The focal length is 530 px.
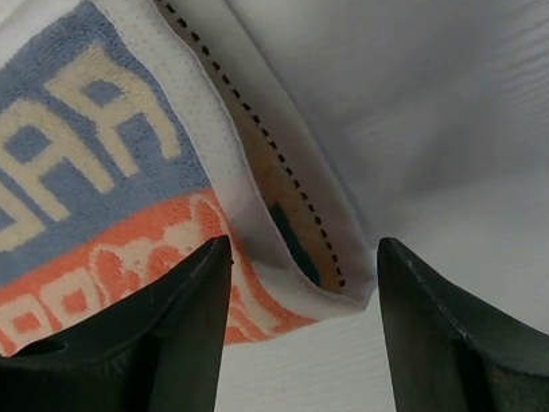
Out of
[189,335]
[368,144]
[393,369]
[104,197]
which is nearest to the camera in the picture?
[189,335]

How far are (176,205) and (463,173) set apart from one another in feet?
0.291

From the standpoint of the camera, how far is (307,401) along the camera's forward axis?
233 millimetres

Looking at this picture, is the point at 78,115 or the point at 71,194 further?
the point at 71,194

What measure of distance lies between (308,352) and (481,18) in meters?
0.142

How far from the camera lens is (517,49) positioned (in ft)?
0.416

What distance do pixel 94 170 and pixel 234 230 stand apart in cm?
5.9

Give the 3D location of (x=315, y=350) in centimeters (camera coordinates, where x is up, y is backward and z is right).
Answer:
(-5.7, -21.2, 1.7)

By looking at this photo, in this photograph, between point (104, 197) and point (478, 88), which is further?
point (104, 197)

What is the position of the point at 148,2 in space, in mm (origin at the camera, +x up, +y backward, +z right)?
(52, -135, -32)

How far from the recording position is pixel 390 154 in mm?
153

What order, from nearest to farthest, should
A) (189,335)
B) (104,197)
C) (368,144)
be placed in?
(189,335) < (368,144) < (104,197)

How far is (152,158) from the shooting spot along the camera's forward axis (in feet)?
0.543

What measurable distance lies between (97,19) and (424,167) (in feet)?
0.325

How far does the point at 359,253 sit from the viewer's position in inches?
6.51

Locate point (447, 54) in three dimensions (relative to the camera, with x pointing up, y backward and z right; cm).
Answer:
(3.9, -13.2, 4.5)

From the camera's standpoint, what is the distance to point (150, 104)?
0.502 feet

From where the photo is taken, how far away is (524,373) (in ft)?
0.161

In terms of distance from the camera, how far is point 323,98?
149mm

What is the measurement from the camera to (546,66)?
12.7cm

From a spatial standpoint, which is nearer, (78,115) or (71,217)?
(78,115)

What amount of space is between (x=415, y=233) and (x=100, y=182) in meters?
0.105

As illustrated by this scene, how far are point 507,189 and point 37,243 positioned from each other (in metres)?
0.170
